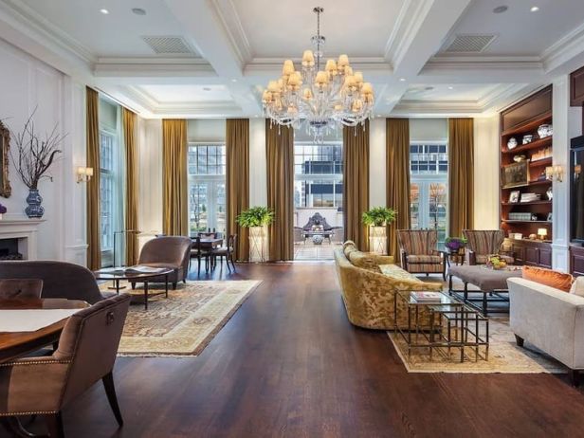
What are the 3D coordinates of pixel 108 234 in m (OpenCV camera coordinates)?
(-4.27, 0.37, 9.15)

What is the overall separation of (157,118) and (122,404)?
8956 mm

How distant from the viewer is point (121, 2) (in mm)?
5084

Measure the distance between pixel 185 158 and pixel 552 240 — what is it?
8780mm

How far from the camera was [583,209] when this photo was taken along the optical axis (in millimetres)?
5779

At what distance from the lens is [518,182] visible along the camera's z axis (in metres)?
8.17

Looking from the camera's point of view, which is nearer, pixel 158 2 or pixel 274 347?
pixel 274 347

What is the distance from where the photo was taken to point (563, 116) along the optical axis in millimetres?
6456

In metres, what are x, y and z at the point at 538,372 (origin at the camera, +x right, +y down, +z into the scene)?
(2.05, 1.27, 3.00)

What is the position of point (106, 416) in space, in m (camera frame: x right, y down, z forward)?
(-1.20, 1.29, 2.54)

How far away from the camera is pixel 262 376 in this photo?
3066 millimetres

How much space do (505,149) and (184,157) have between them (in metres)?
8.18

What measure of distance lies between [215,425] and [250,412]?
24 cm

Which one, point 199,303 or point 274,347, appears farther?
point 199,303

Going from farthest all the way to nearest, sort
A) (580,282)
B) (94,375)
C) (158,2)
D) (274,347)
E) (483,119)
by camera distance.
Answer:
(483,119)
(158,2)
(274,347)
(580,282)
(94,375)

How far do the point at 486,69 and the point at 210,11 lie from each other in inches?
188

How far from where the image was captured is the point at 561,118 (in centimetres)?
650

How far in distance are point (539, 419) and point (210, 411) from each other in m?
2.14

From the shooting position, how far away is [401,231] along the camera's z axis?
25.7ft

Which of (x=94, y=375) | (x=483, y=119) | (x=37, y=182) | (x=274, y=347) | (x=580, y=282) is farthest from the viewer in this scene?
(x=483, y=119)

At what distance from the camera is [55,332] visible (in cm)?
208

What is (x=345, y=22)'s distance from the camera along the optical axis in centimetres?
546

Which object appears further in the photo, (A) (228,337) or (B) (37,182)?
(B) (37,182)
